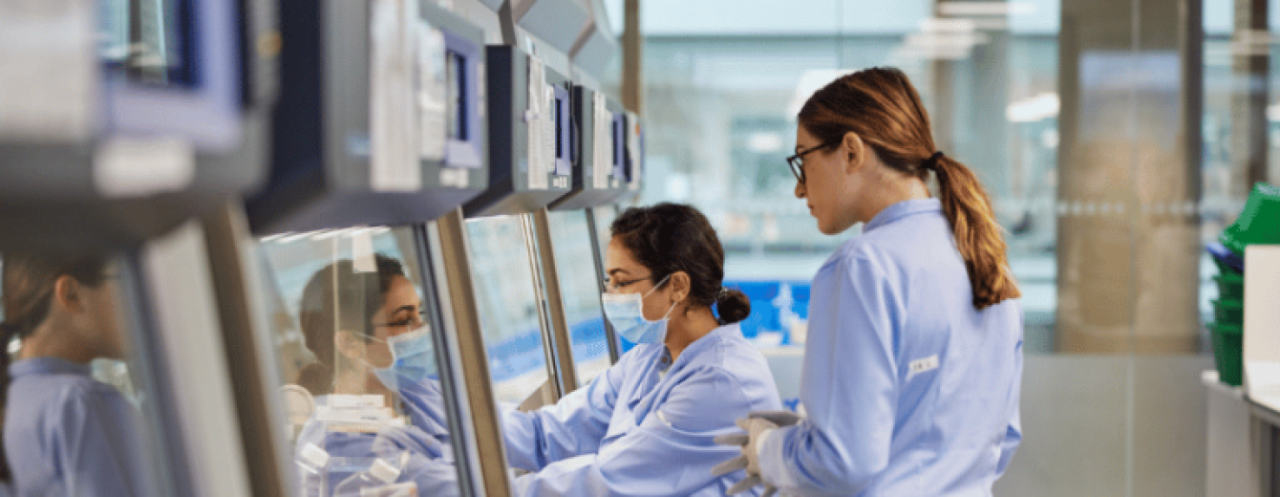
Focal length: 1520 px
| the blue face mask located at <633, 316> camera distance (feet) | 8 |
